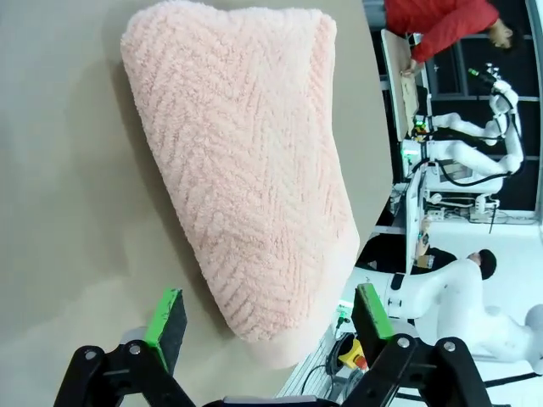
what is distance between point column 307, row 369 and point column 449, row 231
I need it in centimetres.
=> That's roughly 424.2 centimetres.
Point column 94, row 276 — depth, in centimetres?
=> Somewhere near 15.2 centimetres.
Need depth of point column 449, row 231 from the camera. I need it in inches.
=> About 160.6 inches.
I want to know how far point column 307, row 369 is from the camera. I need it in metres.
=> 0.710 metres, roughly.
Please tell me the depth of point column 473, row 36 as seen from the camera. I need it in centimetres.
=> 288.0 centimetres from the camera.
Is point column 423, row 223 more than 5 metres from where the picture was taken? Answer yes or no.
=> No.
